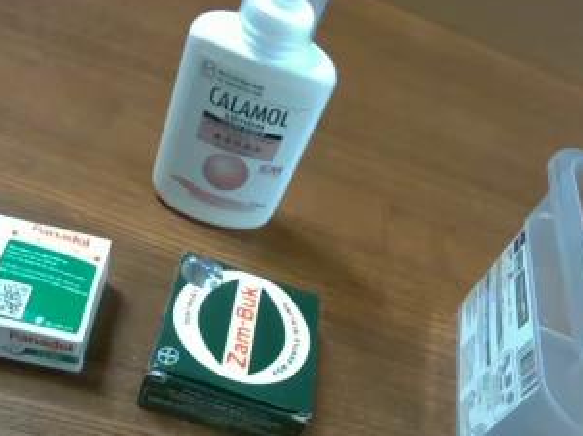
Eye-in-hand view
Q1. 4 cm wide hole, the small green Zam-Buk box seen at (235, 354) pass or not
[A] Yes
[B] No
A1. B

